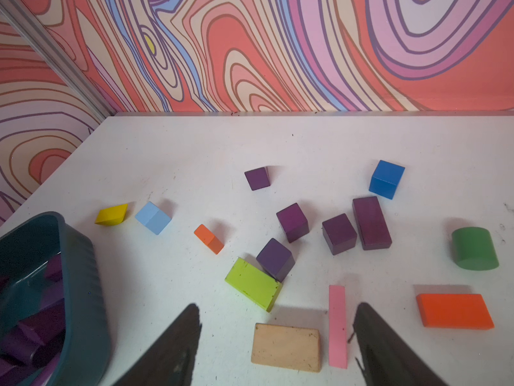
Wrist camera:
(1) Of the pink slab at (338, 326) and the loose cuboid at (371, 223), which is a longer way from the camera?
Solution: loose cuboid
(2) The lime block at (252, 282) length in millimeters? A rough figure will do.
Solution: 60
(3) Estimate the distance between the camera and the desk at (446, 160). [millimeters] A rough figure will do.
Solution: 299
